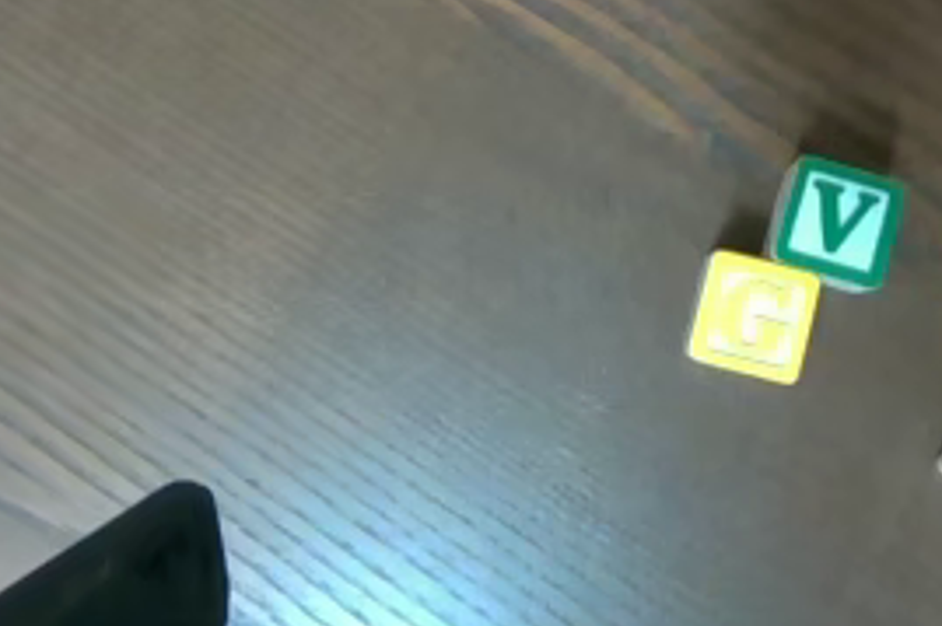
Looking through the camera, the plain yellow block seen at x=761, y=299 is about 305 mm away.
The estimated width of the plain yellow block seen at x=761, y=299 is 31 mm.
